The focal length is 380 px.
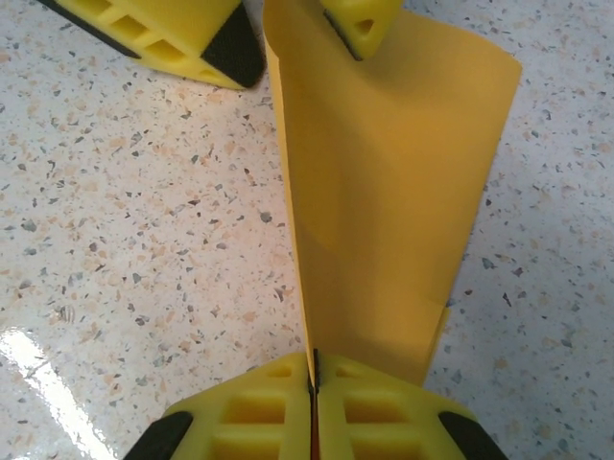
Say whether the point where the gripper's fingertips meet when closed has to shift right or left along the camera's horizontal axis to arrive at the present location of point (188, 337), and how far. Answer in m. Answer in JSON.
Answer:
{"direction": "left", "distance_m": 0.035}

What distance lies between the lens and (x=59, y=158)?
0.119 metres

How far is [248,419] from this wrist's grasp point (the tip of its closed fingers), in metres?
0.025

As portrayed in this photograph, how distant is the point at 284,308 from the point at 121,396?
0.161ft

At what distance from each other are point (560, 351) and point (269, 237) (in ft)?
0.307

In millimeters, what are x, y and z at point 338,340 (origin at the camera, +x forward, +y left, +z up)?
(106, -8, -30)

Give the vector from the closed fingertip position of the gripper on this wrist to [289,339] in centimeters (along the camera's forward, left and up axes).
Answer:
(1.3, 0.7, 0.5)

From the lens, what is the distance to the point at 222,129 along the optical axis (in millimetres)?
126

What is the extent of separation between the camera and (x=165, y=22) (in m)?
0.102

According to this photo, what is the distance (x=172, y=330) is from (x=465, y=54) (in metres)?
0.140

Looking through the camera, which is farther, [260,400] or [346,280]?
[346,280]

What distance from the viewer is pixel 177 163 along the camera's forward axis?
0.121m

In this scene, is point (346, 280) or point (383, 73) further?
point (383, 73)

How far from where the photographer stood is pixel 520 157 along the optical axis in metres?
0.131

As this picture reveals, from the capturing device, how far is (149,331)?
10.4cm

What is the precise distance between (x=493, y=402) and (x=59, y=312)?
0.409ft

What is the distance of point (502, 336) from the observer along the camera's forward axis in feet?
0.363

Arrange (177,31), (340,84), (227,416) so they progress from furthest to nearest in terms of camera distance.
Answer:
1. (340,84)
2. (177,31)
3. (227,416)

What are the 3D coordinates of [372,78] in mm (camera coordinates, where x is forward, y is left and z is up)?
(130, -22, 54)

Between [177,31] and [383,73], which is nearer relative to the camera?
[177,31]

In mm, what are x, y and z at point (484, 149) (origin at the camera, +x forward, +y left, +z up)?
(130, -61, 30)

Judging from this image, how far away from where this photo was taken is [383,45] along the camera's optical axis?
0.441 feet

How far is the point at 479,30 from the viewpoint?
0.489 feet

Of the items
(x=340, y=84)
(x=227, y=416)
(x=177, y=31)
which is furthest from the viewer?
(x=340, y=84)

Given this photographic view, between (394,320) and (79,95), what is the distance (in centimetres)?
12.8

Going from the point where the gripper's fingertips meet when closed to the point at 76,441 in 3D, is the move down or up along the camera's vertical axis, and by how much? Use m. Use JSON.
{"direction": "down", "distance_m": 0.018}
